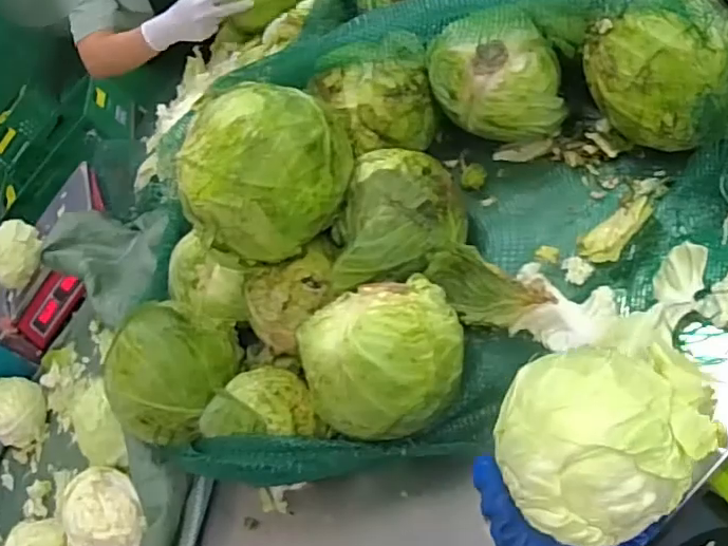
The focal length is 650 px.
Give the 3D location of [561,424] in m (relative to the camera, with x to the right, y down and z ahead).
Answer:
(0.111, 0.087, 0.351)

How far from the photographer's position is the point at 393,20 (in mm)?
656

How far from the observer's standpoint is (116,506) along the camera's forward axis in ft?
2.404

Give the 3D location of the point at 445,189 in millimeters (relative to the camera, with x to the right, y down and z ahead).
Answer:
(79, -83, 642)

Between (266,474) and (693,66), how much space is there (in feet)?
1.794

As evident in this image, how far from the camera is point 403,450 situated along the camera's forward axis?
0.544 metres

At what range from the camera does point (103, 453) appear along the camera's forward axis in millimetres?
801

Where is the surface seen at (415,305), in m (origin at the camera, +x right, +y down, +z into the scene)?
(0.045, 0.028, 0.560)

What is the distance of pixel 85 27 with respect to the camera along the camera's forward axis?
120.5cm

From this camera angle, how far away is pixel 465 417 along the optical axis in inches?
22.05

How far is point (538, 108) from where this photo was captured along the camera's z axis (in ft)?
2.119

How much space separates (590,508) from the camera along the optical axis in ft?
1.130

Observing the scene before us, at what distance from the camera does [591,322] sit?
558mm
